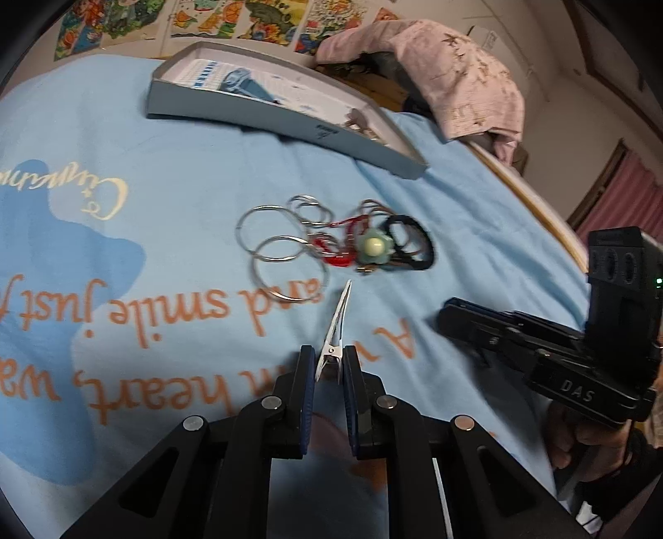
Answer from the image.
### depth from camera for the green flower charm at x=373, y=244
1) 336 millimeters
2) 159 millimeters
2)

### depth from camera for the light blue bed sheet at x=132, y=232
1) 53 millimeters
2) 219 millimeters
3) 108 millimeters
3)

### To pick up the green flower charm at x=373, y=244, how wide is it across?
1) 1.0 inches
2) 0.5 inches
1)

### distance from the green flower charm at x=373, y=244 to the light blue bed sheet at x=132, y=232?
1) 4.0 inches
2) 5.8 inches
2)

